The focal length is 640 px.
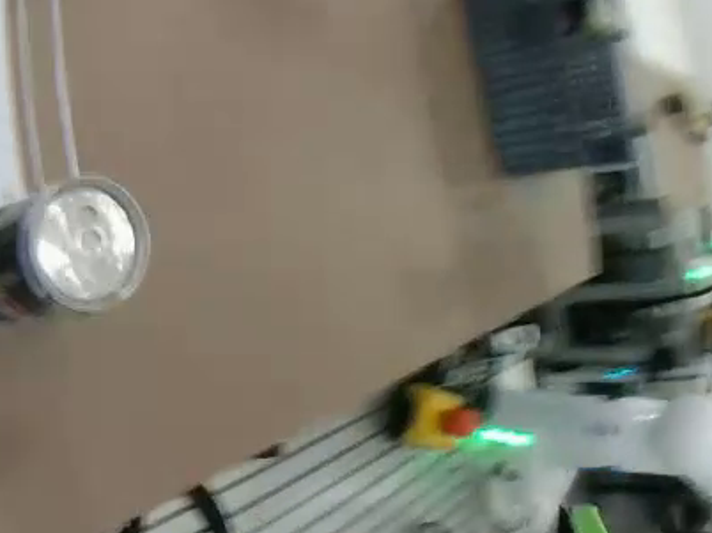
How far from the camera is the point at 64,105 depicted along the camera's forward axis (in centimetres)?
38.5

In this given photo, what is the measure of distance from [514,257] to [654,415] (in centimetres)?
29.8

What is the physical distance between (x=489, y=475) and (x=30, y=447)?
736mm

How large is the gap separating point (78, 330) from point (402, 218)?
0.361 meters

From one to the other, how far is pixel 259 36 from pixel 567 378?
2.796 meters

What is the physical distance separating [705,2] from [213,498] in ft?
12.638

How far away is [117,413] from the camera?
39.4cm

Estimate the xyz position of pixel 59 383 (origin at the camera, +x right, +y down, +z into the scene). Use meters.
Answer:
(-0.185, 0.068, 0.366)

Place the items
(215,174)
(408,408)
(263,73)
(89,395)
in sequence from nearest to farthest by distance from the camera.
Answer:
(89,395), (215,174), (263,73), (408,408)

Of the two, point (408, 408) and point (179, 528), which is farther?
point (408, 408)

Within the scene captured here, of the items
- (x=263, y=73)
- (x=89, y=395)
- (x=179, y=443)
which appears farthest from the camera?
(x=263, y=73)

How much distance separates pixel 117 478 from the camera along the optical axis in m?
0.387

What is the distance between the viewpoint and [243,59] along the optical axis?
0.507m

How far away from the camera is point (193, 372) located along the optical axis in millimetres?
445

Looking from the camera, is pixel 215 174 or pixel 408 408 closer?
pixel 215 174

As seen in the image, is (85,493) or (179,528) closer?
(85,493)

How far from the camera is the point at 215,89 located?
484 millimetres

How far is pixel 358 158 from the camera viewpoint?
1.996ft

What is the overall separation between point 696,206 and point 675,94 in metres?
0.502

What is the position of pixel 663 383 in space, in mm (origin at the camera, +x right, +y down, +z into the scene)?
(1415, 504, 2676)

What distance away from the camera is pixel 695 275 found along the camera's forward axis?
2401 millimetres

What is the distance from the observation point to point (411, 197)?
26.32 inches

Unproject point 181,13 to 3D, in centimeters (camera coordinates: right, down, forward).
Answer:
(-13.4, -20.0, 46.2)
